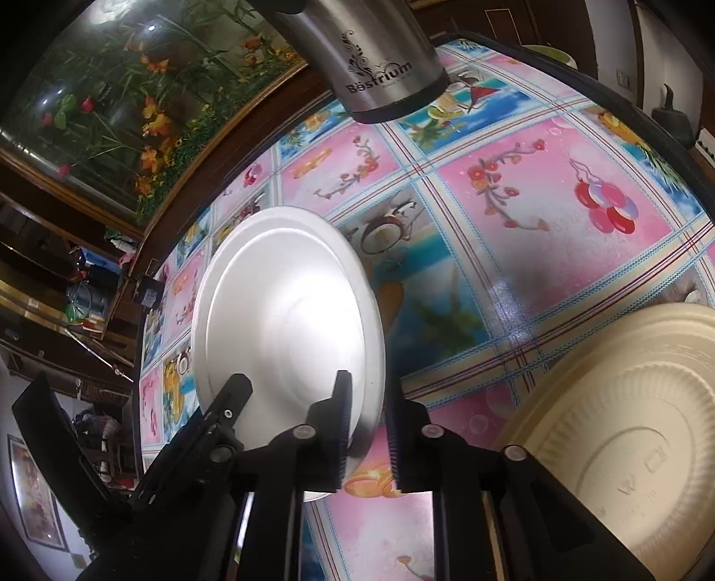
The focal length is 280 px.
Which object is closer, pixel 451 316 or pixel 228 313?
pixel 451 316

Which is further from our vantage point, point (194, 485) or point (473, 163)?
point (473, 163)

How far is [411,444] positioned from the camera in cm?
7.7

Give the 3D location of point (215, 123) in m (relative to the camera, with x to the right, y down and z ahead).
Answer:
(-0.604, -0.745, 0.801)

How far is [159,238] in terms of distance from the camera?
3.588 feet

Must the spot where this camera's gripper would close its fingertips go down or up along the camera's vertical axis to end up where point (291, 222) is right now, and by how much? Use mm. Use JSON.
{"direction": "up", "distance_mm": 81}

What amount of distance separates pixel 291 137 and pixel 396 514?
17.29 inches

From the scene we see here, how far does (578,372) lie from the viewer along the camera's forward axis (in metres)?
0.097

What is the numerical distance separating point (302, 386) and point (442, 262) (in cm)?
12.0

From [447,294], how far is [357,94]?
0.219m

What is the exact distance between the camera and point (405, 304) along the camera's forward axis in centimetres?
16.3

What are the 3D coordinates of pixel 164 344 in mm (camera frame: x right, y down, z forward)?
(-320, 59, 352)

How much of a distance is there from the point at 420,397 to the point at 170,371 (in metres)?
0.359

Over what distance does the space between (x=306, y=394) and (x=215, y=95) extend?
3.890 ft

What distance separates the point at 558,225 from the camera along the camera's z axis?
0.126 m

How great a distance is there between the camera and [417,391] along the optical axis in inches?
5.61

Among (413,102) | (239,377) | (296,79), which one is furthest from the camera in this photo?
(296,79)

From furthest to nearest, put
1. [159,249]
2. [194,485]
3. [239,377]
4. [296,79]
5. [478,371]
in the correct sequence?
[159,249] → [296,79] → [239,377] → [478,371] → [194,485]

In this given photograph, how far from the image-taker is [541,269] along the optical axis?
0.126 metres

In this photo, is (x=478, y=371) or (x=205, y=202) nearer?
(x=478, y=371)

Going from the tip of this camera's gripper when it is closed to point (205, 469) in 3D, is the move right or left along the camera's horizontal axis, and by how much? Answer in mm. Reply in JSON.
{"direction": "left", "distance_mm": 46}

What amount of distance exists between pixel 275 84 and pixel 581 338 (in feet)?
3.649

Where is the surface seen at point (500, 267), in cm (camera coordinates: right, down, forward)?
(7.5, -2.2, 13.9)

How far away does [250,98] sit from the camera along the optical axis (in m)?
0.761

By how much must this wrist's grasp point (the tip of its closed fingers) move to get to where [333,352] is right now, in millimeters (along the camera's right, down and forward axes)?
(-21, -9, 39)

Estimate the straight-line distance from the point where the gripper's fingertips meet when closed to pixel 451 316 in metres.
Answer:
0.059

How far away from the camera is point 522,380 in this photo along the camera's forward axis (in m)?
0.116
